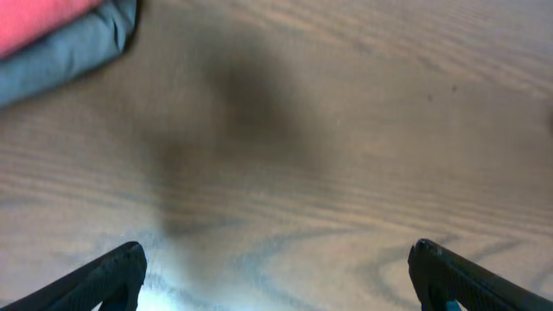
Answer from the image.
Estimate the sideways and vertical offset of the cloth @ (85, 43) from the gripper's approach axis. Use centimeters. 12.7 cm to the left, 5.8 cm up.
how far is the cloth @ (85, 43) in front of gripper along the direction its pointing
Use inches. Around 4.9 in.
